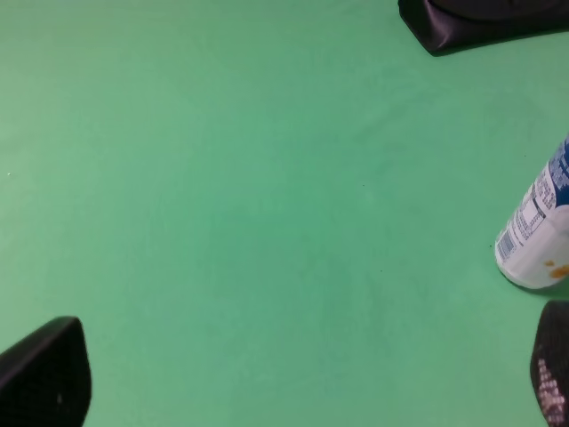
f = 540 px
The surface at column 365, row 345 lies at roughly 13.7 in from the camera.
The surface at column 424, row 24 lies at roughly 19.8 in from the camera.
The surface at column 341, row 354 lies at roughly 13.6 in from the camera.
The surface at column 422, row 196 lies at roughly 16.4 in from the camera.
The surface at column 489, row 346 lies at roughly 4.4 in from the camera.
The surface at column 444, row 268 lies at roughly 15.0 in from the camera.
